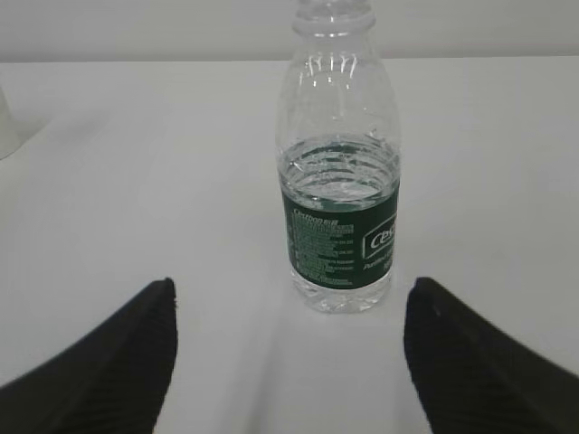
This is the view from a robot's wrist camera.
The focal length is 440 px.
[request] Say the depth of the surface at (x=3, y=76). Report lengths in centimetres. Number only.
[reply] 61
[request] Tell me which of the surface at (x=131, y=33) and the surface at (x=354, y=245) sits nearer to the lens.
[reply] surface at (x=354, y=245)
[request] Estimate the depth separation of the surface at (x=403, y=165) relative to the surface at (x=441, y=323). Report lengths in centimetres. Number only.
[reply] 27
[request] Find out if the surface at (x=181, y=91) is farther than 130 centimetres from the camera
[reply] No
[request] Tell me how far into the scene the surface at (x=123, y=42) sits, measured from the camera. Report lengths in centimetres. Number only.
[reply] 61
